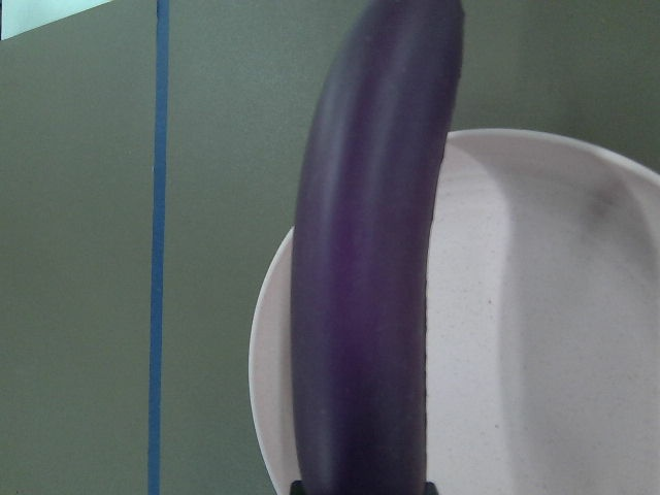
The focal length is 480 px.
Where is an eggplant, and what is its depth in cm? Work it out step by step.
Pixel: (374, 152)
Endpoints: (293, 239), (427, 251)
Span in the image = √((427 − 293)² + (251 − 239)²) = 135 px
True span ≈ 3.6 cm
Distance = focal length × true span ÷ span in the image = 480 × 3.6 ÷ 135 = 12.8 cm
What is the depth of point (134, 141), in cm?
31.2
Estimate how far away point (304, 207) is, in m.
0.124
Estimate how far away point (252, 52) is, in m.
0.266
